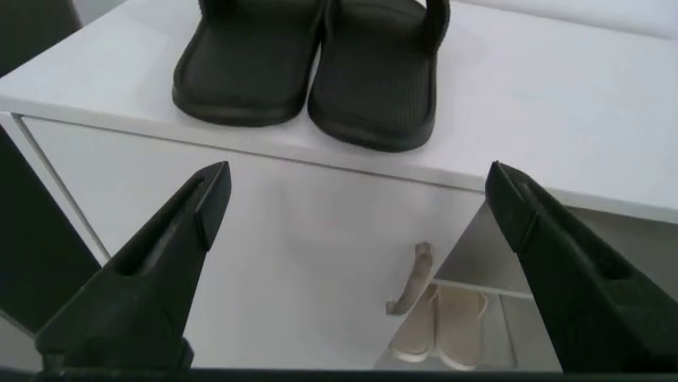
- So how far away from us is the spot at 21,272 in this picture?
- 48.1 centimetres
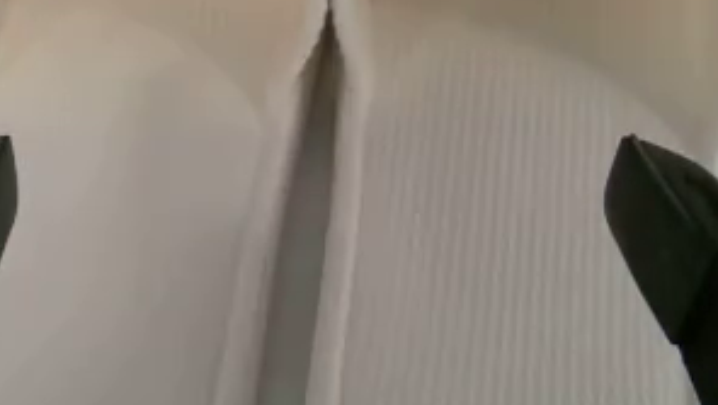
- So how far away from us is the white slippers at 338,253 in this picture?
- 20.8 centimetres
